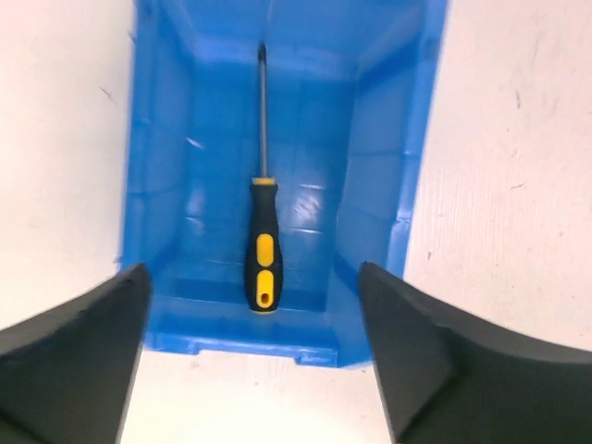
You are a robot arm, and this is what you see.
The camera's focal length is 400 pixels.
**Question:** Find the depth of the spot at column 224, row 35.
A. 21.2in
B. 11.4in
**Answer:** B

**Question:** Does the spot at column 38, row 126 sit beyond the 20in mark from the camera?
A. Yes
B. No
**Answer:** B

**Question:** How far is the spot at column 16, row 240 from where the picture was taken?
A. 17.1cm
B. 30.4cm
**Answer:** B

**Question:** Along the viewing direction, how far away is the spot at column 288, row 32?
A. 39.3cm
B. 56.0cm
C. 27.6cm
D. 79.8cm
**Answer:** C

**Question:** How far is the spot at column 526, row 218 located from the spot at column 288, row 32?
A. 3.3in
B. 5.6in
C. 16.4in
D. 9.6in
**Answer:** D

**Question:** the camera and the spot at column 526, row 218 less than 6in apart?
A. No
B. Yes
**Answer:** A

